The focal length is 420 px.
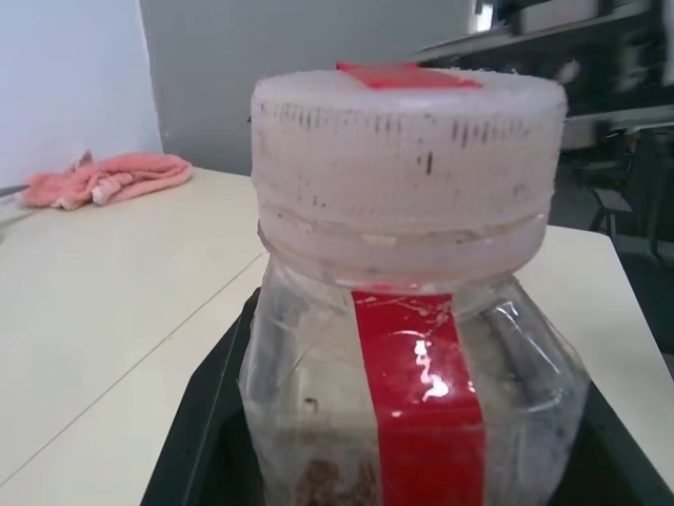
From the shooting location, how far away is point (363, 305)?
0.201 ft

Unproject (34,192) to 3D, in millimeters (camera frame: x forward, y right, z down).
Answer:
(553, -410, -84)

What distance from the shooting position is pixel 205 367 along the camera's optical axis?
2.66 inches

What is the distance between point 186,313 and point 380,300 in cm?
32.9

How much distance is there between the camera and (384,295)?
0.06 m

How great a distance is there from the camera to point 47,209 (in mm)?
557

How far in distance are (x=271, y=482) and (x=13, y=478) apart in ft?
0.82

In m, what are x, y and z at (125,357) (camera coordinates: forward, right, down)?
(0.306, -0.158, 0.077)

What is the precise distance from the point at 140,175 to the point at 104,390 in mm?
421

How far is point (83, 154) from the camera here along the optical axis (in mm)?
651

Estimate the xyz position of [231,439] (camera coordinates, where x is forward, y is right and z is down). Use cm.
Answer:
(6.0, -1.6, 2.7)

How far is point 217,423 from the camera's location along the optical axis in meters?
0.06

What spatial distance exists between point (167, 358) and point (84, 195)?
0.37 meters

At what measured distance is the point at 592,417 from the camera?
0.06m

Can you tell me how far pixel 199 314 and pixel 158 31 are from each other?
0.60 m

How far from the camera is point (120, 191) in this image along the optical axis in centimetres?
59.0

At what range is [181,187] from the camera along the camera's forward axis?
2.138ft
